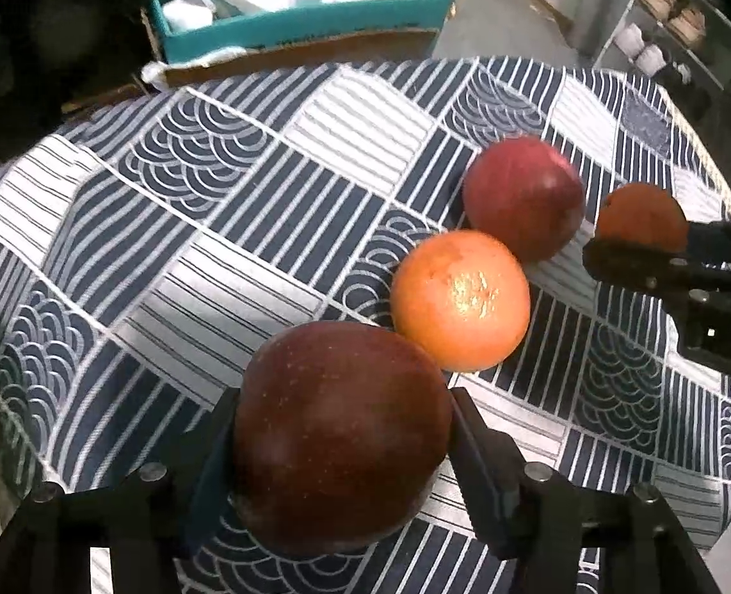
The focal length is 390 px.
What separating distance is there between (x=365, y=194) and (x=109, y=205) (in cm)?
14.3

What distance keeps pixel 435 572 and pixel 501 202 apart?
17.9cm

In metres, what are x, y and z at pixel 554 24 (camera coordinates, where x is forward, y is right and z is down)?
(1.177, 0.792, -1.097)

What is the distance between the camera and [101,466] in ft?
0.41

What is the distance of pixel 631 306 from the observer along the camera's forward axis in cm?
22.7

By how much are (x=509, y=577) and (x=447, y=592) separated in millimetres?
32

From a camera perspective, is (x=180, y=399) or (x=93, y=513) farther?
(x=180, y=399)

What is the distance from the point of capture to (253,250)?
191 mm

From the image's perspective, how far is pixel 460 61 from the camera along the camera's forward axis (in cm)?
25.2

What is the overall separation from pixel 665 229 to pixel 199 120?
0.25 metres

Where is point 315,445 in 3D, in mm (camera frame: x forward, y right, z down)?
(84, -11, 34)

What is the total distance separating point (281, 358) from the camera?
9.6 centimetres

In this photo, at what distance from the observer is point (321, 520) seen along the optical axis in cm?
8.5

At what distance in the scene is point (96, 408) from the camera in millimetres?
132

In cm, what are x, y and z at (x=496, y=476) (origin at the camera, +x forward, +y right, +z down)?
(7.7, 2.9, 3.9)

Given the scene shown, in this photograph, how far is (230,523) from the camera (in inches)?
5.32

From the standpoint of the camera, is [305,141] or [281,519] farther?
[305,141]

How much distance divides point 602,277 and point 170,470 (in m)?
0.16

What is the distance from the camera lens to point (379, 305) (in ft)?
0.64

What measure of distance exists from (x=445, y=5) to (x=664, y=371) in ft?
1.50

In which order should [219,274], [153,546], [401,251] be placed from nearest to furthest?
1. [153,546]
2. [219,274]
3. [401,251]

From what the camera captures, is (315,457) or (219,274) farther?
(219,274)

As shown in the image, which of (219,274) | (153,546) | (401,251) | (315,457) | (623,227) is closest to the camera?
(153,546)
